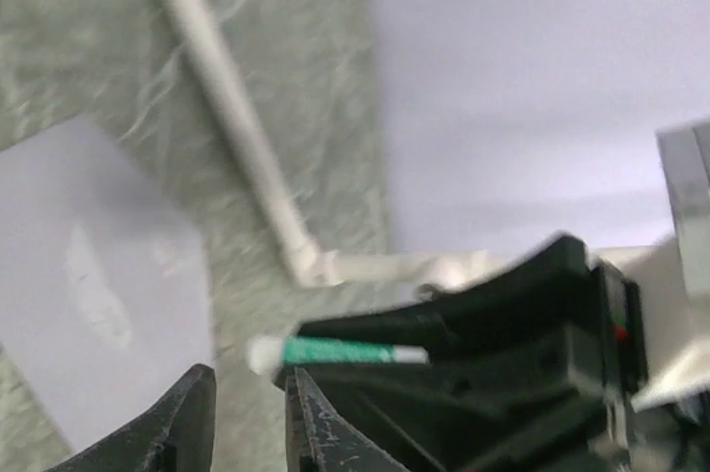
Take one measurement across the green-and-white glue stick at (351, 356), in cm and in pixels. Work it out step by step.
Physical size ≈ 7.7 cm
Endpoints: (247, 356), (427, 356)
Apparent size = 427 - 247 = 180 px
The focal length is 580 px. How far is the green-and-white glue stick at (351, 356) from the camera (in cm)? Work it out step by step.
Depth = focal length × physical size / apparent size = 580 × 7.7 / 180 = 24.8 cm
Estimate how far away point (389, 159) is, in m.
0.806
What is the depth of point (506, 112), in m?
0.713
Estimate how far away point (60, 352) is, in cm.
37.2
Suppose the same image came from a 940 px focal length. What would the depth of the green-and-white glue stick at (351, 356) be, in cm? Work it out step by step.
Depth = focal length × physical size / apparent size = 940 × 7.7 / 180 = 40.2 cm
